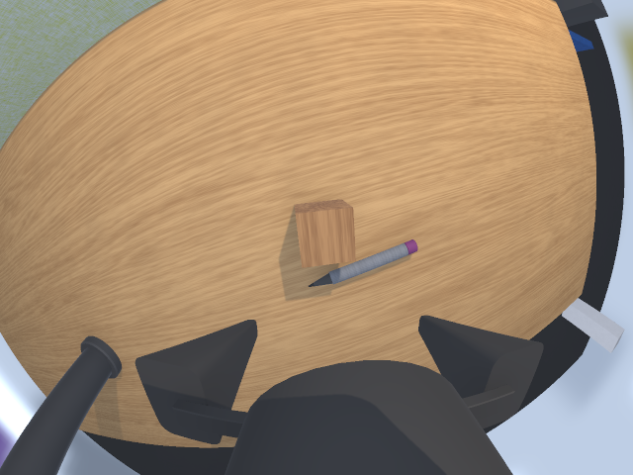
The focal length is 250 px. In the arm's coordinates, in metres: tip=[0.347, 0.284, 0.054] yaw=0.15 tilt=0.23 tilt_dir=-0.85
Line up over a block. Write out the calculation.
Block: pixel (325, 233)
Spot straight below the gripper: (315, 249)
Offset right in the picture ≈ 0.005 m
Offset up in the picture ≈ 0.034 m
Picture right, in the arm's axes = (cos(yaw), sin(yaw)) = (cos(0.15), sin(0.15)) = (0.989, 0.149)
Picture up, in the arm's axes = (-sin(yaw), cos(yaw)) = (-0.149, 0.989)
Move = offset right × picture right + offset up × picture up = 0.005 × (0.989, 0.149) + 0.034 × (-0.149, 0.989) = (0.000, 0.034) m
Target = tip + move = (0.347, 0.284) + (0.000, 0.034) = (0.347, 0.318) m
Length of the move = √(0.000² + 0.034²) = 0.034 m
Already lined up (within 0.02 m)? 0.034 ≥ 0.02, so no
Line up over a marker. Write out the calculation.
Marker: pixel (367, 263)
Spot straight below the gripper: (315, 249)
Offset right in the picture ≈ 0.058 m
Offset up in the picture ≈ -0.016 m
Picture right, in the arm's axes = (cos(yaw), sin(yaw)) = (cos(0.15), sin(0.15)) = (0.989, 0.149)
Picture up, in the arm's axes = (-sin(yaw), cos(yaw)) = (-0.149, 0.989)
Move = offset right × picture right + offset up × picture up = 0.058 × (0.989, 0.149) + (-0.016) × (-0.149, 0.989) = (0.060, -0.007) m
Target = tip + move = (0.347, 0.284) + (0.060, -0.007) = (0.407, 0.277) m
Length of the move = √(0.060² + (-0.007)²) = 0.060 m
Already lined up (within 0.02 m)? 0.060 ≥ 0.02, so no
